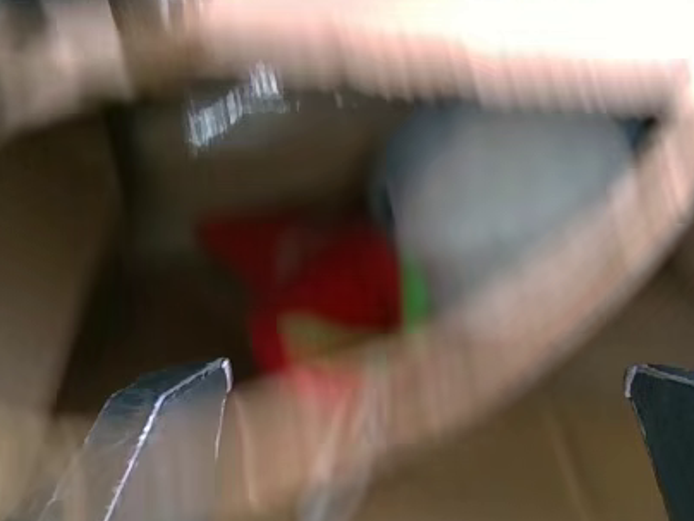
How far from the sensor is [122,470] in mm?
66

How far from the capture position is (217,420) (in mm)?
94

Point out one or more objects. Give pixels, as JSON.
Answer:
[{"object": "pale grey toy", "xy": [499, 186]}, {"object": "red chili toy", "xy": [301, 281]}]

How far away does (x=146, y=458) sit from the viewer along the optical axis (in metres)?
0.070

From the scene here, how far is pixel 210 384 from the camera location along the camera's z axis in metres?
0.095
